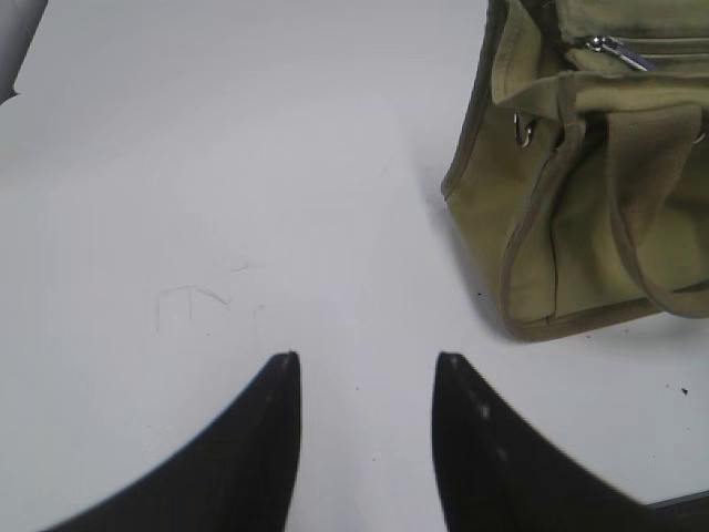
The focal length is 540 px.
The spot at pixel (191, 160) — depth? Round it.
0.55 m
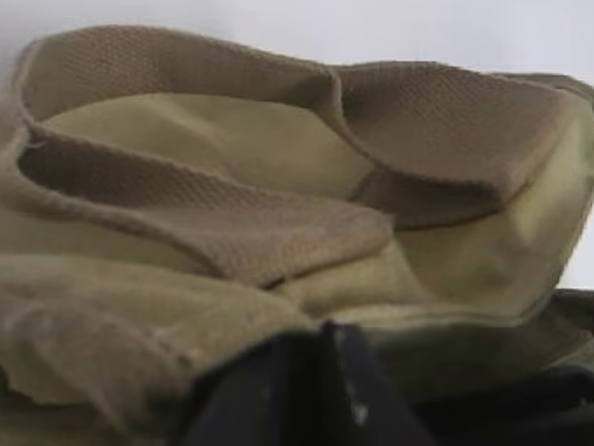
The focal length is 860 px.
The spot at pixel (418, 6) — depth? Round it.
0.49 m
